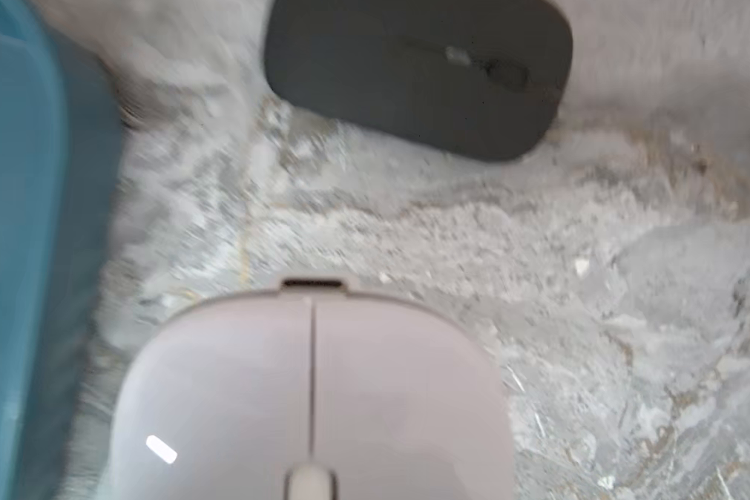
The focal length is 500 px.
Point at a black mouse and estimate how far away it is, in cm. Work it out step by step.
Position in the image: (416, 48)
Opposite edges: (272, 6), (562, 90)
Apparent size = sqrt((562 - 272)**2 + (90 - 6)**2) = 302 px
Physical size ~ 10.6 cm
Distance = focal length * physical size / apparent size = 500 * 10.6 / 302 = 17.5 cm
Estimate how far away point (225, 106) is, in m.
0.196
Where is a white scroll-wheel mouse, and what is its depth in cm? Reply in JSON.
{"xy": [312, 438], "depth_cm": 6.5}
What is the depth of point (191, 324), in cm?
6.7
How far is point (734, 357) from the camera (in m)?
0.190
